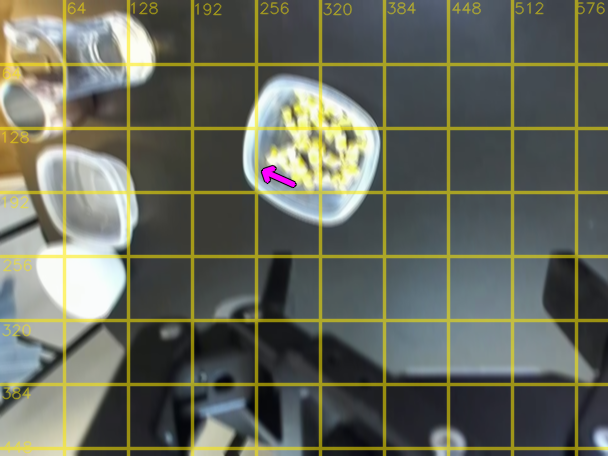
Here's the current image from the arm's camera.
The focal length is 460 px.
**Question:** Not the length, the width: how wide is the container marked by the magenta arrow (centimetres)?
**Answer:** 18.3 centimeters

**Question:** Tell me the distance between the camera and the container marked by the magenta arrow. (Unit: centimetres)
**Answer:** 68.4 centimeters

